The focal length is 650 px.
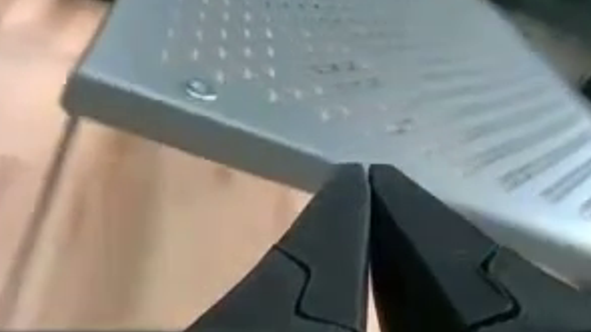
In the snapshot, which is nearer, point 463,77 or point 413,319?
point 413,319

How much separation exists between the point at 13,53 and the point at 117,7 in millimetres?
284

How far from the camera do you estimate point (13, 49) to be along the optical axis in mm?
439

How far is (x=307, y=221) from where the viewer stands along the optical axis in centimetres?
8.4

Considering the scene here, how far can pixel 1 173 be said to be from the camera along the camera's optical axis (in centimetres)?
34.1

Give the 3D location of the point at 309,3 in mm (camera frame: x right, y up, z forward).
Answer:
(6, 69, 270)

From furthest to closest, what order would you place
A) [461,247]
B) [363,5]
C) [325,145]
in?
[363,5]
[325,145]
[461,247]

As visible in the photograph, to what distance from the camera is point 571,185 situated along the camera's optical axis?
0.225 meters

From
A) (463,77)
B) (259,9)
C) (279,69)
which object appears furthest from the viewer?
(463,77)

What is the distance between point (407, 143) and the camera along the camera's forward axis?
0.196 metres

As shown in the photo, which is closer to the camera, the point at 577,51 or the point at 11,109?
the point at 11,109

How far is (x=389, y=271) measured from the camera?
9.1 centimetres

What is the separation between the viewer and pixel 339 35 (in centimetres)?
25.0

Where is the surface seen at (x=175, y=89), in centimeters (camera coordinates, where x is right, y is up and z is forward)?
(-3.0, 1.9, 16.2)

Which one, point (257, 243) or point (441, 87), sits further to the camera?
point (257, 243)

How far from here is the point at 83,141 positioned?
1.284 ft

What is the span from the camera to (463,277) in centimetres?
6.9

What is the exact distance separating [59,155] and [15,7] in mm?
179

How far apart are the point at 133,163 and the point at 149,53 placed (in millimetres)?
234

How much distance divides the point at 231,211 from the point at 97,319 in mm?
120

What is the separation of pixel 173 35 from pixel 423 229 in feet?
0.412

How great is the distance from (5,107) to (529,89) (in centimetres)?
29.3

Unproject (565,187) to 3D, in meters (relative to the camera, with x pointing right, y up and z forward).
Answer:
(0.092, -0.007, 0.220)
